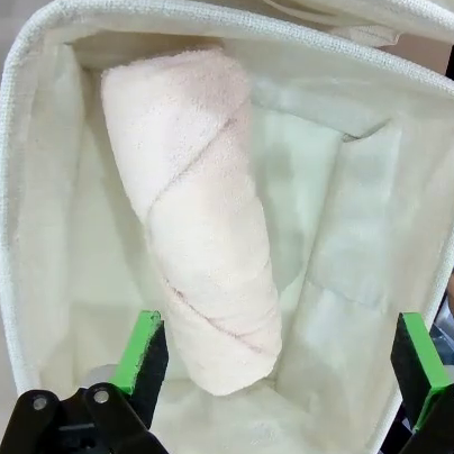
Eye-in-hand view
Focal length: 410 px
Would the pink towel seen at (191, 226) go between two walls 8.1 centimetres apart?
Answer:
yes
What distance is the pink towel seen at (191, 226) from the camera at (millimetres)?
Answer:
195 millimetres
